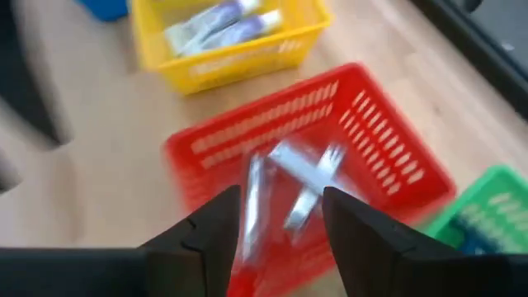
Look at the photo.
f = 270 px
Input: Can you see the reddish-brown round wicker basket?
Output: No
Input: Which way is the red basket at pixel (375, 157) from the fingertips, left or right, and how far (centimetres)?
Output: Right 7.9 centimetres
